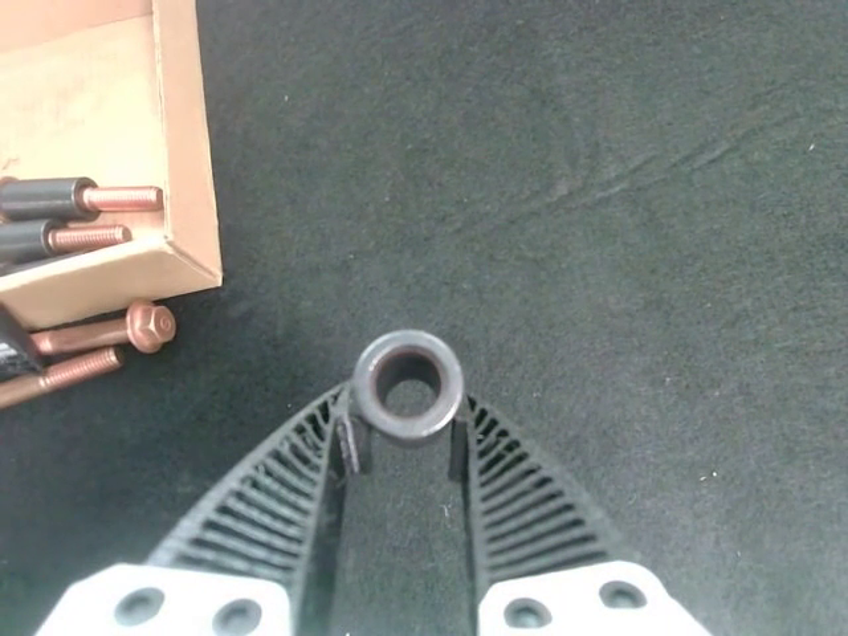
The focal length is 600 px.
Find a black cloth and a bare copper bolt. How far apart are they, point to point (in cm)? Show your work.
Black cloth: at (590, 191), depth ≈ 23.3 cm
Bare copper bolt: at (149, 325), depth ≈ 22.8 cm
Gap across the image ≈ 17.7 cm
Depth gap = 23.3 - 22.8 = 0.5 cm
Straight-line distance = sqrt(gap across the image^2 + depth gap^2) = sqrt(17.7^2 + 0.5^2) = 17.7 cm
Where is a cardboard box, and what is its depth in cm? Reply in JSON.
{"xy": [101, 96], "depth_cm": 27.8}
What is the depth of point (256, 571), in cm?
8.3
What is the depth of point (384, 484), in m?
0.21
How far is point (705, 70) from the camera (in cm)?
23.9
